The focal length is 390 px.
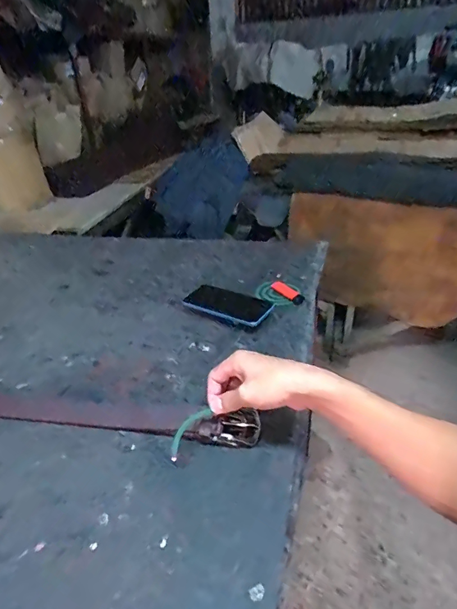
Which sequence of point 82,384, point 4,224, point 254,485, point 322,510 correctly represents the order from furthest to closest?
point 4,224 > point 322,510 > point 82,384 > point 254,485

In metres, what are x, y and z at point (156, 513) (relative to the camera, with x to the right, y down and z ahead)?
(-0.077, 0.224, 0.421)

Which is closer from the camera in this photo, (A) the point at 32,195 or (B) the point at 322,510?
(B) the point at 322,510

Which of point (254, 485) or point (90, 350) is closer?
point (254, 485)

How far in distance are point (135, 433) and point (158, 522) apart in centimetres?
12.9

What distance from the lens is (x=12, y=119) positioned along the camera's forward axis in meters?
1.902

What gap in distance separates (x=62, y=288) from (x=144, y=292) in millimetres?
195

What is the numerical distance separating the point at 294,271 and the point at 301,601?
0.877 metres

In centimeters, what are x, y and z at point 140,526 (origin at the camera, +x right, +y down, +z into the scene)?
(-9.2, 23.2, 41.1)

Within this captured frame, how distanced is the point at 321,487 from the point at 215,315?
888 mm

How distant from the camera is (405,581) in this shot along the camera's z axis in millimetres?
1072

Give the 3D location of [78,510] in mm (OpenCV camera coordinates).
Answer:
(-164, 225, 431)

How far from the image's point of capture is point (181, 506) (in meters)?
0.428

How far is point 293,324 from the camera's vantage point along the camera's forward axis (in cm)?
70.5

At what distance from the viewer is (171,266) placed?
0.924 meters

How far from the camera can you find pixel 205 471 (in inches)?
18.24

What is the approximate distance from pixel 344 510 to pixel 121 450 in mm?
1000

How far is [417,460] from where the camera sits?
0.392m

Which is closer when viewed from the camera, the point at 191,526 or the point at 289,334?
the point at 191,526

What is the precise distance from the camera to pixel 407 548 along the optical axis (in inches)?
44.68

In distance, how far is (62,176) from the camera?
242.3 centimetres

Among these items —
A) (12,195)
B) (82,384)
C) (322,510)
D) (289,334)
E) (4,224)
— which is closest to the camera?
(82,384)

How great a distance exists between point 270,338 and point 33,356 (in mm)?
414
